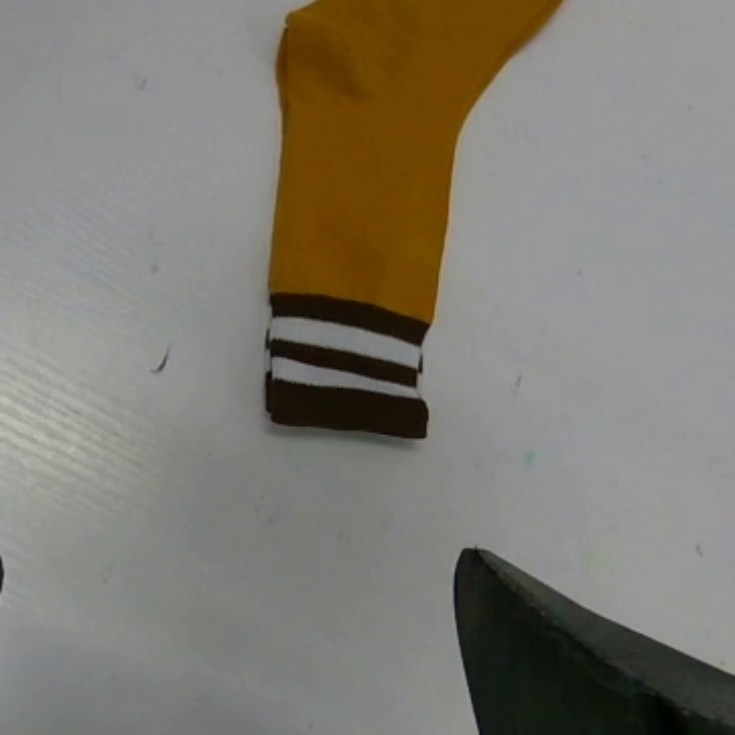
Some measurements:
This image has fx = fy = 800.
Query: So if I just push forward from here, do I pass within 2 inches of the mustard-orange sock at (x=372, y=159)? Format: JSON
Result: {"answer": false}
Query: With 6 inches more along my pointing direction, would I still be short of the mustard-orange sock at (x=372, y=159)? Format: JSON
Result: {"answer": true}
